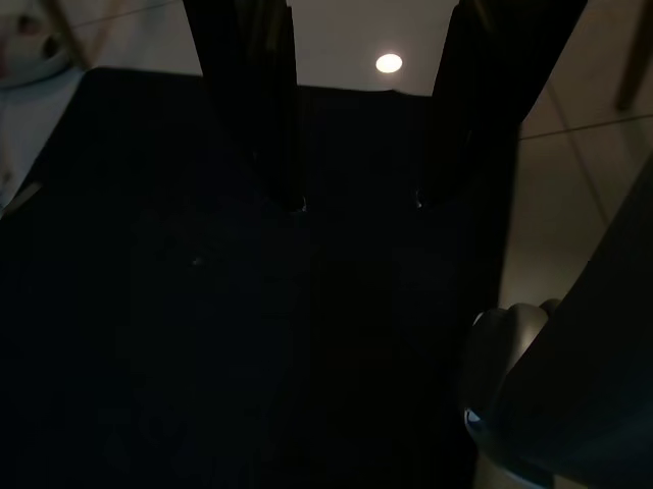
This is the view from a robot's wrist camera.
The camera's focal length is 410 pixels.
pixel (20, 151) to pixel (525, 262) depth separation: 23.6 centimeters.
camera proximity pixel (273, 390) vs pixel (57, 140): Pixel (273, 390).
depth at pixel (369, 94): 78.4 centimeters.
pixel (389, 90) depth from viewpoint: 78.8 centimeters.
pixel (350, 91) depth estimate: 79.6 centimeters.
